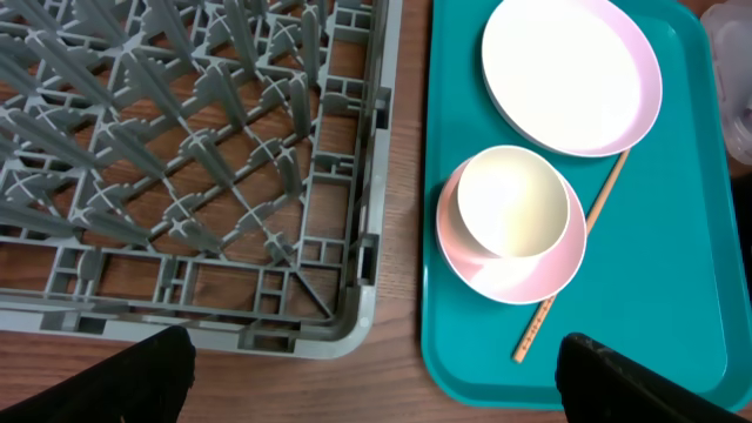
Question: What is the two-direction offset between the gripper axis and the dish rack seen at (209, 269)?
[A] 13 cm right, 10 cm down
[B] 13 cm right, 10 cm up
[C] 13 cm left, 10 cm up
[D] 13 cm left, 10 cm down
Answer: [D] 13 cm left, 10 cm down

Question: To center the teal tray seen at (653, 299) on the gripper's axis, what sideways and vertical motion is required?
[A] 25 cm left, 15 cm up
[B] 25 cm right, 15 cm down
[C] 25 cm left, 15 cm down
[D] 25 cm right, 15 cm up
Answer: [B] 25 cm right, 15 cm down

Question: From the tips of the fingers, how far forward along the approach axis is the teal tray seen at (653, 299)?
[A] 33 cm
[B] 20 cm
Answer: [B] 20 cm

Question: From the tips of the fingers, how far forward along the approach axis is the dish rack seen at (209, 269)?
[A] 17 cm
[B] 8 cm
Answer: [A] 17 cm

